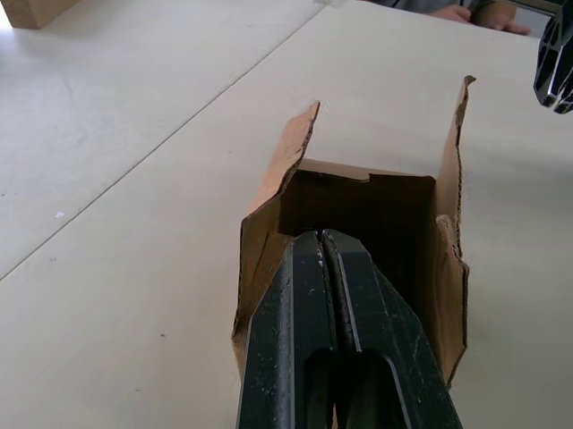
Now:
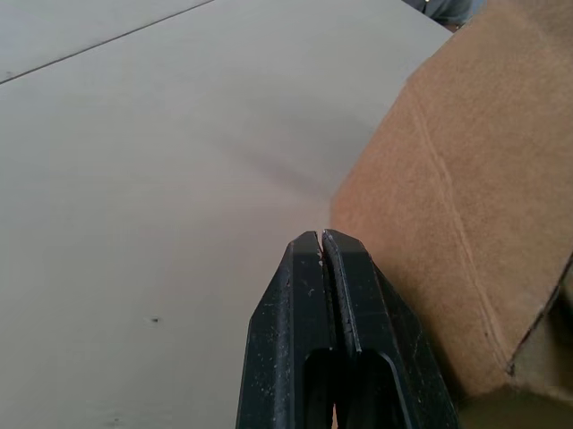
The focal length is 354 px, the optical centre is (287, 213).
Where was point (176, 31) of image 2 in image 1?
[193, 131]
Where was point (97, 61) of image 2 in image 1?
[139, 174]
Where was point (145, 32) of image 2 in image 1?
[171, 140]
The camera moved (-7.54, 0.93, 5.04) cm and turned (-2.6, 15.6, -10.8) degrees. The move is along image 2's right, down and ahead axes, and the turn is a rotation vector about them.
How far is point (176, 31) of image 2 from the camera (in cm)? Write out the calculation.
Match in image 1: (193, 131)
Lens distortion: small
Corrected for the turn = (193, 131) rotated by (2.6, -15.6, 10.8) degrees = (99, 75)
Parallax in x = 99 - 176 = -77 px
Pixels from centre = 99 - 287 = -188 px
Depth = (focal length · move right - pixels from centre · move ahead) / parallax = (354 · (-7.54) - (-188) · 5.04) / (-77) = (-2669.16 - (-947.52)) / (-77) = -1721.64 / (-77) = 22.4 cm
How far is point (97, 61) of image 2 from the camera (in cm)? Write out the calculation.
Match in image 1: (139, 174)
Lens distortion: small
Corrected for the turn = (139, 174) rotated by (2.6, -15.6, 10.8) degrees = (21, 107)
Parallax in x = 21 - 97 = -76 px
Pixels from centre = 21 - 287 = -266 px
Depth = (focal length · move right - pixels from centre · move ahead) / parallax = (354 · (-7.54) - (-266) · 5.04) / (-76) = (-2669.16 - (-1340.64)) / (-76) = -1328.52 / (-76) = 17.5 cm
